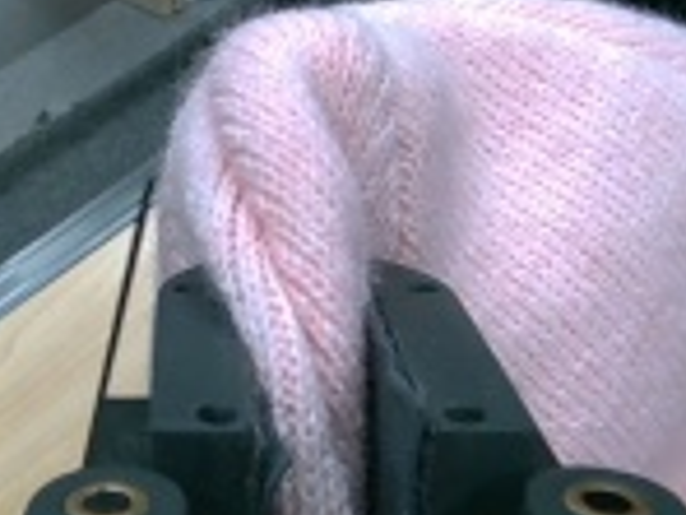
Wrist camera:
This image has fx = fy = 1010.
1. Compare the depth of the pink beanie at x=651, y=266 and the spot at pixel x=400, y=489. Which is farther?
pink beanie at x=651, y=266
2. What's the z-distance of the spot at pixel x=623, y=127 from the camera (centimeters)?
15.6
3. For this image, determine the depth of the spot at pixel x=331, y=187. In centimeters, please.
10.4
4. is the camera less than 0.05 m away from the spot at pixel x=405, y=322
No
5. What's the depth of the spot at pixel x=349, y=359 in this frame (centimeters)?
9.5
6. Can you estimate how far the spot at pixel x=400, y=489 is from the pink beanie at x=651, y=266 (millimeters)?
82
